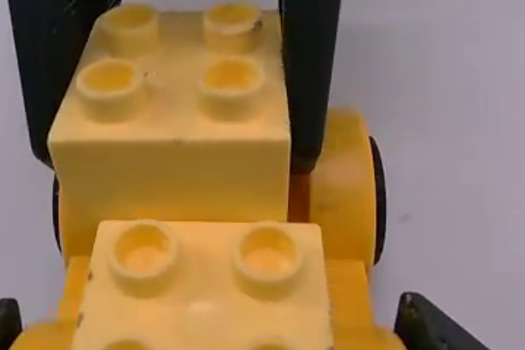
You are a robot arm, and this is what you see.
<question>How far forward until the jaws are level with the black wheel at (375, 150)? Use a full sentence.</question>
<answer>The approach-axis offset between the TCP and the black wheel at (375, 150) is 2.6 centimeters.</answer>
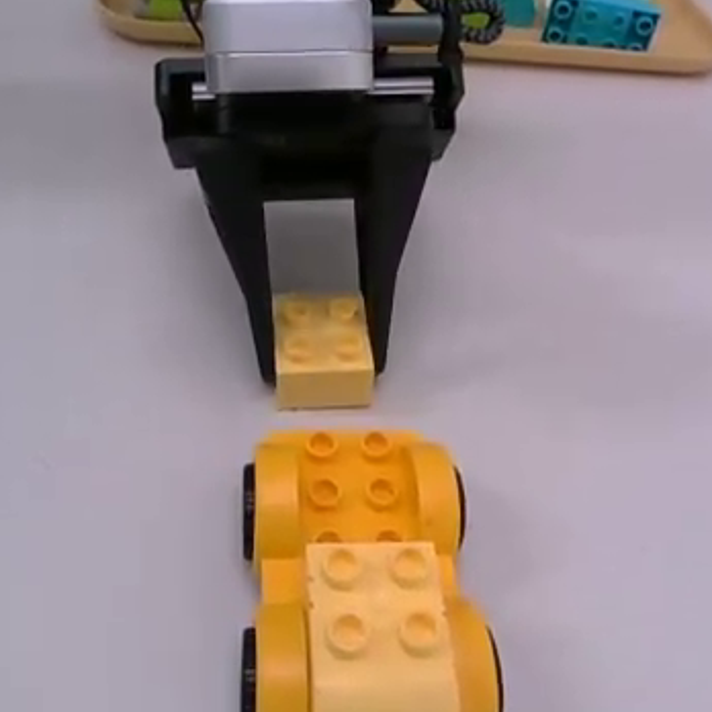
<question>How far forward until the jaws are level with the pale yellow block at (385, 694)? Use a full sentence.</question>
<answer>The approach-axis offset between the TCP and the pale yellow block at (385, 694) is 4.7 centimeters.</answer>
